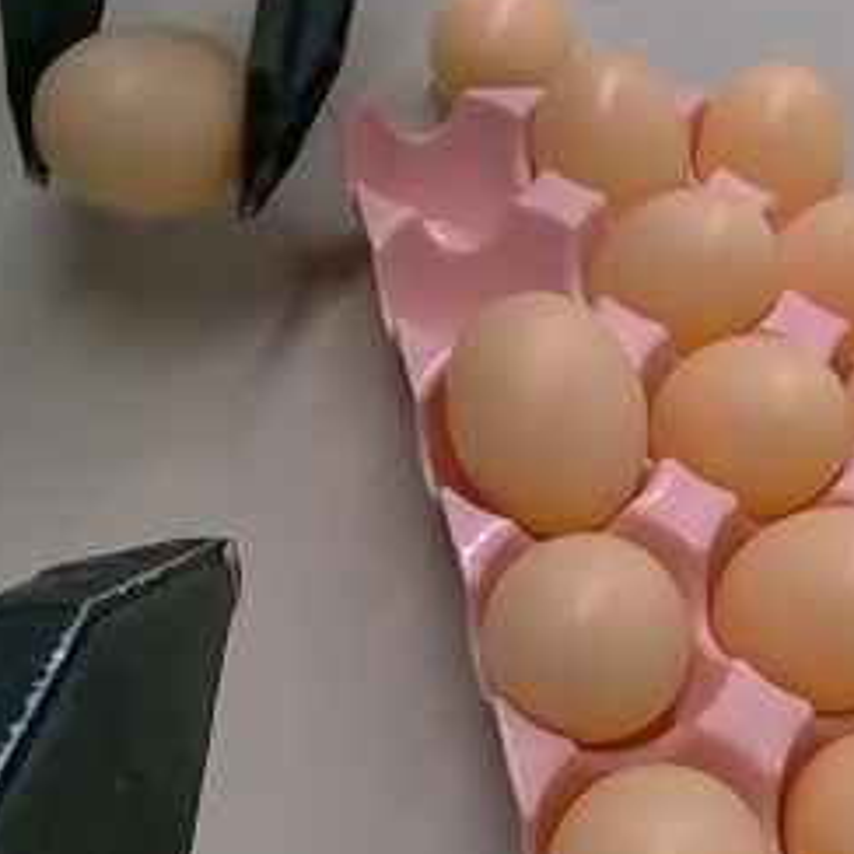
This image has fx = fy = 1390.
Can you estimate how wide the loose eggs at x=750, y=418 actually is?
~4.0 centimetres
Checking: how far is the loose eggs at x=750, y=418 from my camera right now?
~28.0 centimetres
